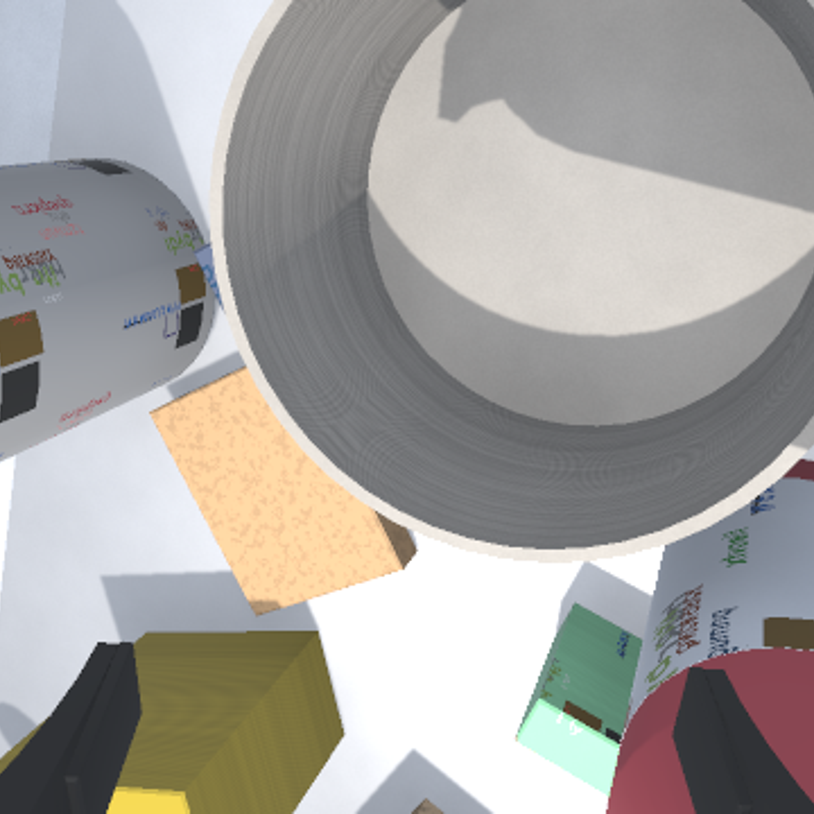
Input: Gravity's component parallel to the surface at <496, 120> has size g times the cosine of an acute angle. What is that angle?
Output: Roughly 90°
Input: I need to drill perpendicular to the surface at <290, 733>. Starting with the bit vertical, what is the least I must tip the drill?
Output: Roughly 90°
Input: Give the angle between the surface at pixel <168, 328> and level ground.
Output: Roughly 90°
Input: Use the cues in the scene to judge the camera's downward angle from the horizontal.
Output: Roughly 63°
